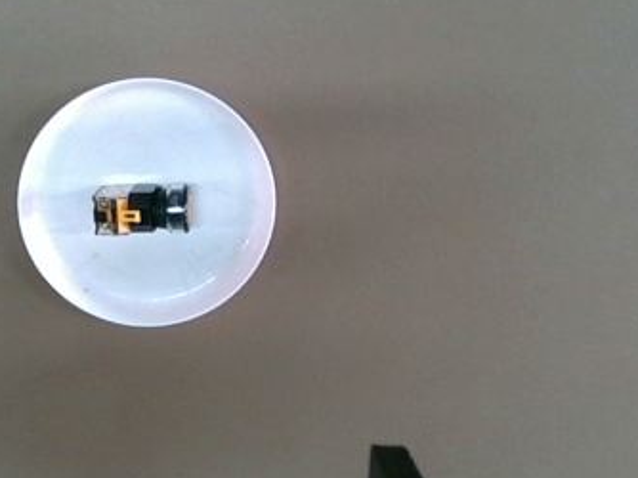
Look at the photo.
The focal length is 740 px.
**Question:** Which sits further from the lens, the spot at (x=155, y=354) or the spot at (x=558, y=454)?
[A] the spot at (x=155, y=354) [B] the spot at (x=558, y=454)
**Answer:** [B] the spot at (x=558, y=454)

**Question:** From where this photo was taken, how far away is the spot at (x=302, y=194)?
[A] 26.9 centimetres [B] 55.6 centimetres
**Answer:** [B] 55.6 centimetres

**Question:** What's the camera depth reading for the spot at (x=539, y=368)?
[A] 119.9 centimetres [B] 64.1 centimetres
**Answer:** [B] 64.1 centimetres

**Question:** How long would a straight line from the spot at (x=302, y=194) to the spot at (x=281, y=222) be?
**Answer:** 2.7 centimetres

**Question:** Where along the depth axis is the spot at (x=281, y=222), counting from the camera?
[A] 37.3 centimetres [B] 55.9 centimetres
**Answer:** [B] 55.9 centimetres

